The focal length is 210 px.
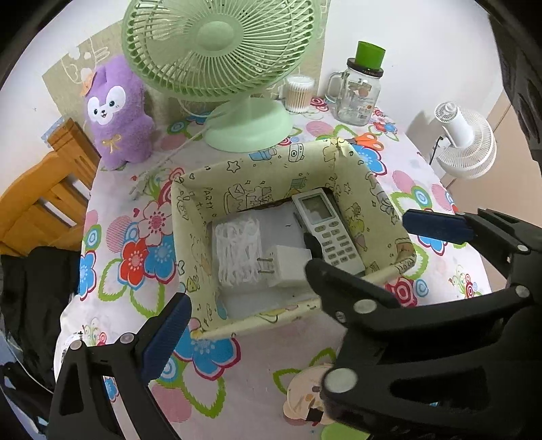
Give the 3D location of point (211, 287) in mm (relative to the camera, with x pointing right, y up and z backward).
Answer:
(-59, -49, -187)

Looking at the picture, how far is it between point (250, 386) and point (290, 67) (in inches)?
14.97

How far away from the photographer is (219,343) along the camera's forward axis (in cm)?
21.1

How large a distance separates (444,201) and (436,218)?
30.2cm

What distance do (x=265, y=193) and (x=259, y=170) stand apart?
0.129 ft

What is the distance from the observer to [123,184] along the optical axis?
1.007ft

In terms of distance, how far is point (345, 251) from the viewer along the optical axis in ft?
0.75

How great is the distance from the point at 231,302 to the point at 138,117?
0.35 metres

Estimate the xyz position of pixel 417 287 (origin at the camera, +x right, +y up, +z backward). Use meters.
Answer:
(0.205, -0.072, -0.237)

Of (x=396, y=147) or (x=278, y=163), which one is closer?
(x=278, y=163)

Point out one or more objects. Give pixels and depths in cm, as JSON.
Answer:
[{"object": "box", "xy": [257, 166], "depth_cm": 20.3}]

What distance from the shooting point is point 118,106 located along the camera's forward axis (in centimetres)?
22.6

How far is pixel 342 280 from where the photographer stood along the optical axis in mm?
79

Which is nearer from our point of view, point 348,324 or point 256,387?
point 348,324

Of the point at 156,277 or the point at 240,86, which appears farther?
the point at 156,277

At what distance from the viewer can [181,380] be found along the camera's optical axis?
18.8 cm

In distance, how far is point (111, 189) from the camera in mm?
303

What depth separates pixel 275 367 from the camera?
201 mm
